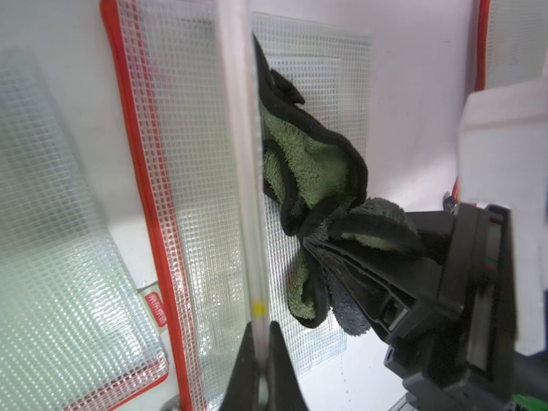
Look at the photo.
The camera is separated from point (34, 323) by 11.0 cm.
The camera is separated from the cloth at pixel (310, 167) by 14.4 cm.
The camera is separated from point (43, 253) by 10.7 cm.
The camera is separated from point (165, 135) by 12.1 cm.
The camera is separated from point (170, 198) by 13.0 cm.
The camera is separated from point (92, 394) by 13.0 cm.
